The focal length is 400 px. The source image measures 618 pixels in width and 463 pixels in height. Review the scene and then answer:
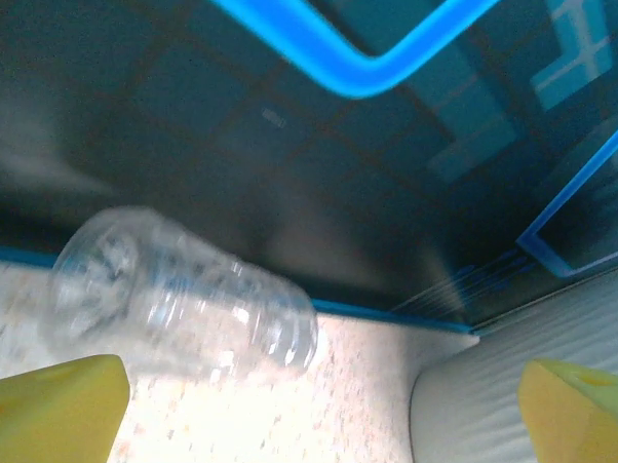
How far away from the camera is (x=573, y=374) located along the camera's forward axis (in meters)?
0.078

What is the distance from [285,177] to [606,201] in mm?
299

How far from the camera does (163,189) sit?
0.182m

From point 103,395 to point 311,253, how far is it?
0.630 feet

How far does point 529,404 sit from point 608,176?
0.283m

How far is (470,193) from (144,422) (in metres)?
0.227

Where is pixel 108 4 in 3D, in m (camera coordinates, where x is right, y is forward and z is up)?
(-0.057, 0.113, 0.065)

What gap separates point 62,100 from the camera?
133 millimetres

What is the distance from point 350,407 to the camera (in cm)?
29.0

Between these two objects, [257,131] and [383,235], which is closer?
[257,131]

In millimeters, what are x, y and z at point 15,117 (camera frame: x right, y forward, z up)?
(-98, 134, 38)

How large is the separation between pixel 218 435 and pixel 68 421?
0.474 ft

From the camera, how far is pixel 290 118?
0.547ft

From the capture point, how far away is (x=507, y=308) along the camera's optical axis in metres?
0.560

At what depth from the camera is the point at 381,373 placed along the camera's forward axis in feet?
1.127

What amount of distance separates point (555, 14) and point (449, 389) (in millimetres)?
276

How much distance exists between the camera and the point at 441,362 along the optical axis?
374 mm

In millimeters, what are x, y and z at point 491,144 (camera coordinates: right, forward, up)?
(102, 221, 49)

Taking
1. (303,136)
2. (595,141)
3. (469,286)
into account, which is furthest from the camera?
(469,286)

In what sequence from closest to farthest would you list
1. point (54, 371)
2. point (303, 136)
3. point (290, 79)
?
point (54, 371)
point (290, 79)
point (303, 136)

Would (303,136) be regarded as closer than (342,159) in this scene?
Yes

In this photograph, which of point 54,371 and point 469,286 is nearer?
point 54,371

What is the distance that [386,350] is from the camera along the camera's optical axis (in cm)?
36.9
